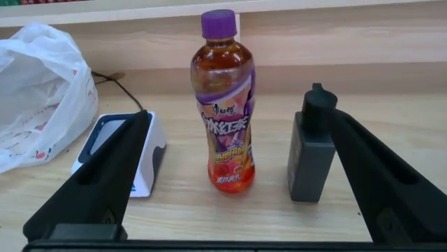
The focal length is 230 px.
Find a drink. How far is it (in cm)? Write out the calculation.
Pixel: (225, 105)
Opposite edges: (196, 101), (254, 101)
Size in pixels = 254 - 196 = 58 px
True size ≈ 5.7 cm
Distance = focal length * true size / size in pixels = 230 * 5.7 / 58 = 22.6 cm
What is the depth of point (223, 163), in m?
0.27
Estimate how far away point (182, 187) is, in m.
0.34
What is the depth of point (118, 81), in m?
0.61
